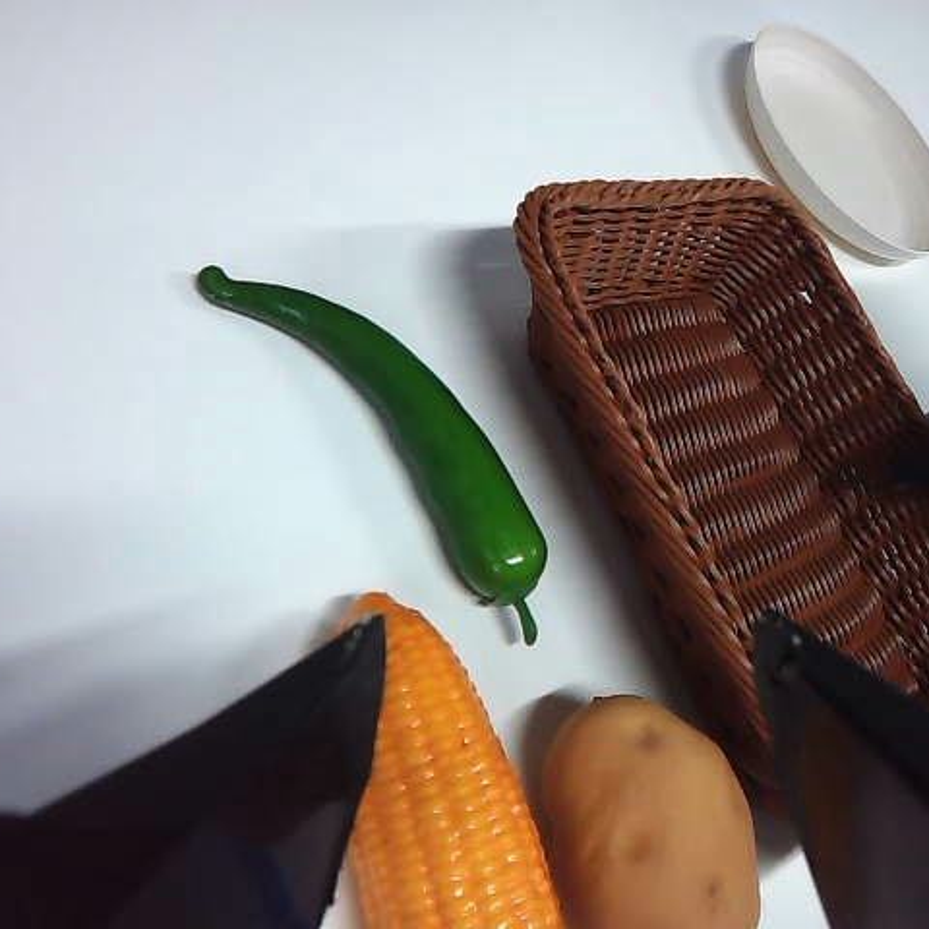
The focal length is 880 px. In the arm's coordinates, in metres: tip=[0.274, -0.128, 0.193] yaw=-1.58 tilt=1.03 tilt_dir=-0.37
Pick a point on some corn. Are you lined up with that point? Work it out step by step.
Corn: at (448, 856)
Spot straight below the gripper: (268, 836)
Error right in the image ≈ 0.035 m
Error up in the image ≈ -0.010 m
Image right, in the arm's axes = (cos(yaw), sin(yaw)) = (cos(-1.58), sin(-1.58)) = (-0.009, -1.000)
Image up, in the arm's axes = (-sin(yaw), cos(yaw)) = (1.000, -0.009)
Move = error right × image right + error up × image up = 0.035 × (-0.009, -1.000) + (-0.010) × (1.000, -0.009) = (-0.010, -0.035) m
Goal = tip + move = (0.274, -0.128) + (-0.010, -0.035) = (0.264, -0.163) m
Distance to move = √((-0.010)² + (-0.035)²) = 0.036 m
Lined up (within 0.02 m)? 0.036 ≥ 0.02, so no
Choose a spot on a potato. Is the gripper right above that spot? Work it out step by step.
Potato: at (641, 794)
Spot straight below the gripper: (268, 836)
Error right in the image ≈ 0.095 m
Error up in the image ≈ 0.012 m
Image right, in the arm's axes = (cos(yaw), sin(yaw)) = (cos(-1.58), sin(-1.58)) = (-0.009, -1.000)
Image up, in the arm's axes = (-sin(yaw), cos(yaw)) = (1.000, -0.009)
Move = error right × image right + error up × image up = 0.095 × (-0.009, -1.000) + 0.012 × (1.000, -0.009) = (0.011, -0.095) m
Goal = tip + move = (0.274, -0.128) + (0.011, -0.095) = (0.285, -0.223) m
Distance to move = √(0.011² + (-0.095)²) = 0.096 m
Lined up (within 0.02 m)? 0.096 ≥ 0.02, so no
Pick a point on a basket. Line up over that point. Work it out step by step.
Basket: at (736, 401)
Spot straight below the gripper: (268, 836)
Error right in the image ≈ 0.186 m
Error up in the image ≈ 0.218 m
Image right, in the arm's axes = (cos(yaw), sin(yaw)) = (cos(-1.58), sin(-1.58)) = (-0.009, -1.000)
Image up, in the arm's axes = (-sin(yaw), cos(yaw)) = (1.000, -0.009)
Move = error right × image right + error up × image up = 0.186 × (-0.009, -1.000) + 0.218 × (1.000, -0.009) = (0.216, -0.188) m
Goal = tip + move = (0.274, -0.128) + (0.216, -0.188) = (0.490, -0.316) m
Distance to move = √(0.216² + (-0.188)²) = 0.286 m
Lined up already (within 0.02 m)? 0.286 ≥ 0.02, so no
